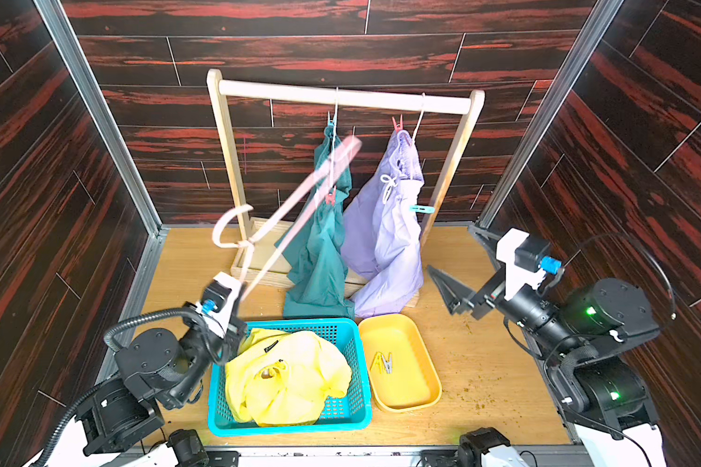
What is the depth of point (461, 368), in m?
0.90
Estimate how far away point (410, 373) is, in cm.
88.2
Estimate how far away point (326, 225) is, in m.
0.69
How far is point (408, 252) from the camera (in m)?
0.70
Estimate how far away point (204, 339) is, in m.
0.47
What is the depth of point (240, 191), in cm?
93.2
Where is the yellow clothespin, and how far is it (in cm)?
(378, 363), 89.4 cm
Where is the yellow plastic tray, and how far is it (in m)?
(402, 368), 0.888 m
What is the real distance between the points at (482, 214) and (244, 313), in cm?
89.2
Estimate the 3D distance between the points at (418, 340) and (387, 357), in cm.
9.1
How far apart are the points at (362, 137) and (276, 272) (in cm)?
46.2
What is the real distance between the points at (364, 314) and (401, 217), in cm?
36.6
